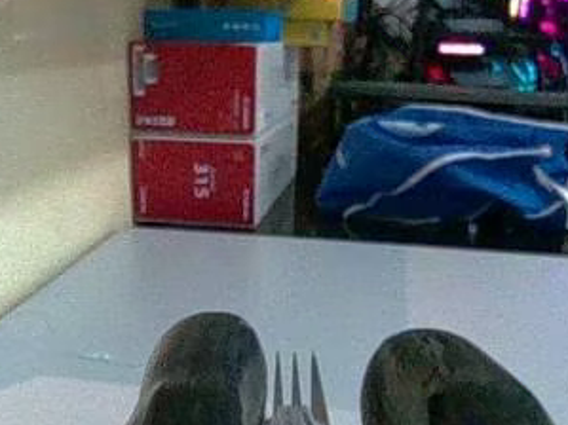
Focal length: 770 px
[INFO] the spot at pixel x=397, y=281 observed depth: 74.2 cm
[INFO] the spot at pixel x=171, y=29/the spot at pixel x=14, y=393 closer to camera: The spot at pixel x=14, y=393
[INFO] the spot at pixel x=54, y=410 depth (from camera): 45.3 cm
